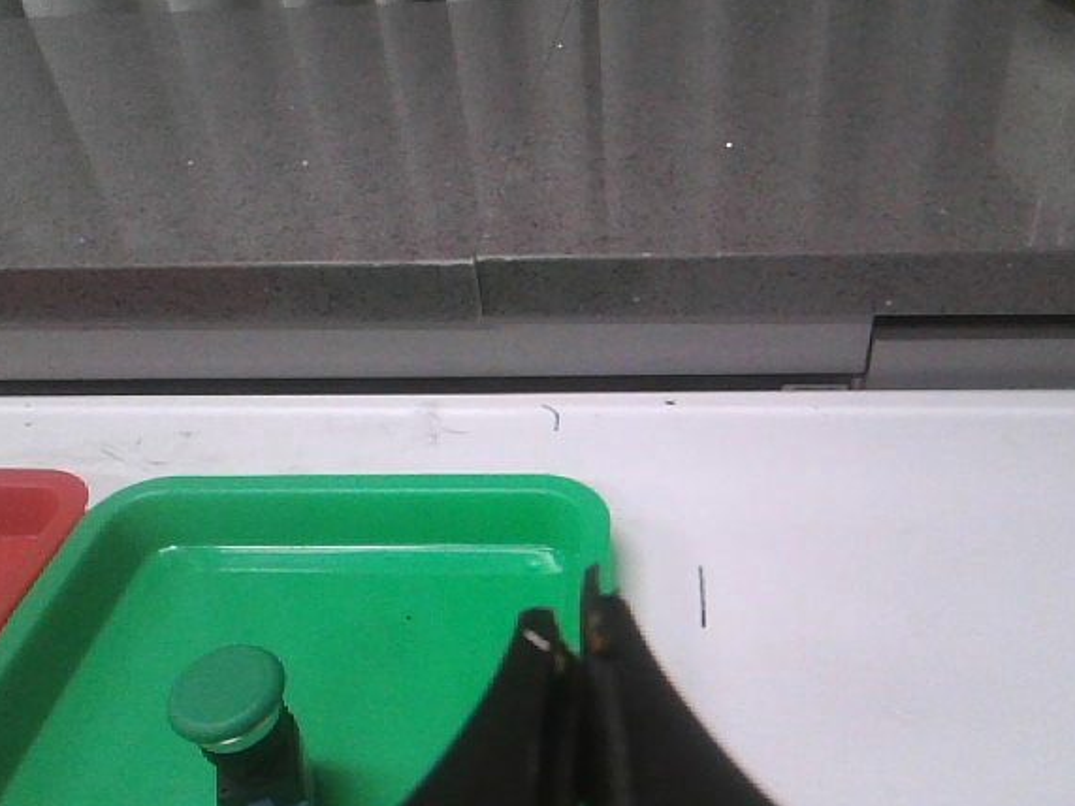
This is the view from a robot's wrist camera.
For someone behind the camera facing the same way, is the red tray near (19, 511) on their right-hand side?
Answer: no
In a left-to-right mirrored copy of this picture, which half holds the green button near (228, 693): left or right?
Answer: right
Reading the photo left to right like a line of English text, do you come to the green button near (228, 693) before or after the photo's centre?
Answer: before
